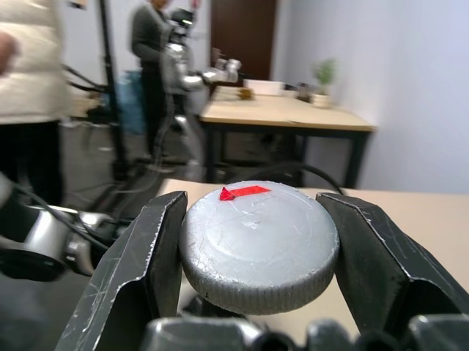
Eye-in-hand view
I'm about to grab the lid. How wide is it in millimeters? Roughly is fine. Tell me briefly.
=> 44 millimeters, roughly.
